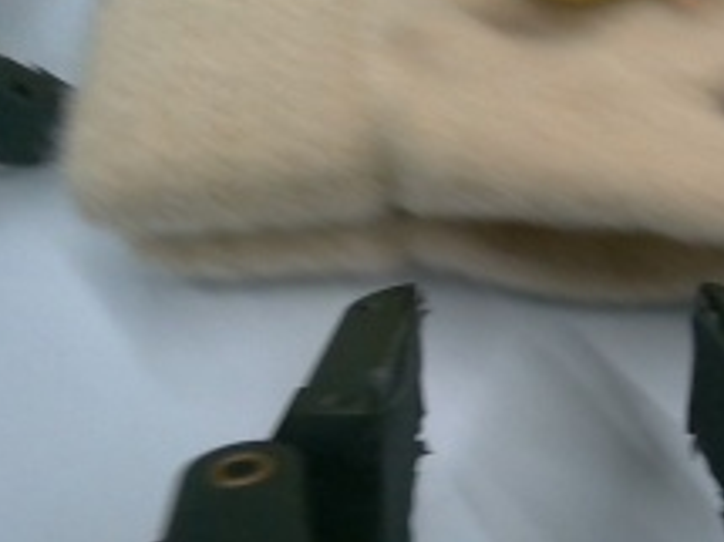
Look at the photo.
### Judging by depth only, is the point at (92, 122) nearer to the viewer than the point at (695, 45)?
No

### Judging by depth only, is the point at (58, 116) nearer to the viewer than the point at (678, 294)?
No

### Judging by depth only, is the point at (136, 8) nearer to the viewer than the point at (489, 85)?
No

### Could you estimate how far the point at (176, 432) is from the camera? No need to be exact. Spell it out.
Thirteen centimetres

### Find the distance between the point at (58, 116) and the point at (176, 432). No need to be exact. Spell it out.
Seven centimetres

